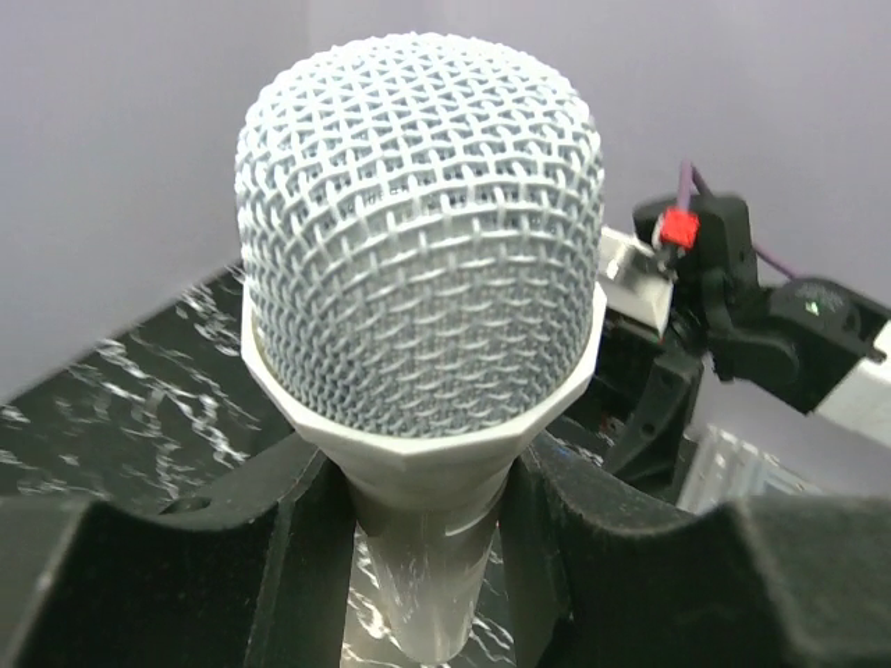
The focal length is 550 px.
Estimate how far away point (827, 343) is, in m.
0.317
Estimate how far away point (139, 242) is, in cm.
72.4
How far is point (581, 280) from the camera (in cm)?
6.9
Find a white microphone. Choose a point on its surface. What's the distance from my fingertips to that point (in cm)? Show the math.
Where the fingertips would meet: pixel (428, 405), depth ≈ 14.9 cm
White microphone: pixel (419, 173), depth ≈ 5.6 cm
Ahead = object depth − fingertip depth = 5.6 − 14.9 = -9.3 cm
Right of the fingertips ≈ 0.0 cm
Down from the fingertips ≈ -3.5 cm
Total distance = √(ahead² + right² + down²) = √((-9.3)² + 0.0² + (-3.5)²) = 9.9 cm
